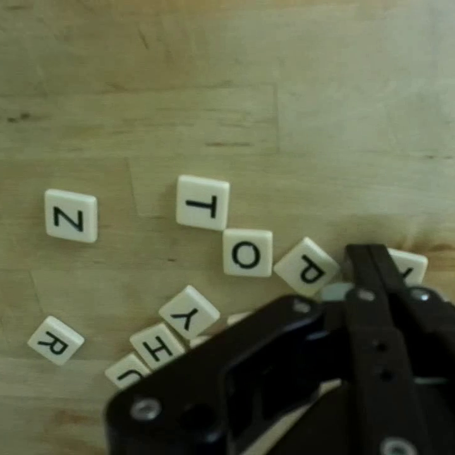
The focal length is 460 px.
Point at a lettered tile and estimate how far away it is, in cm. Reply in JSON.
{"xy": [72, 222], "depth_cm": 17.7}
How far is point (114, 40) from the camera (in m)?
0.153
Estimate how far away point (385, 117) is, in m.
0.154
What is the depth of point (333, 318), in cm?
12.5
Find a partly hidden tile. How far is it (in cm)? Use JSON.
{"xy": [190, 313], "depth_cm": 18.9}
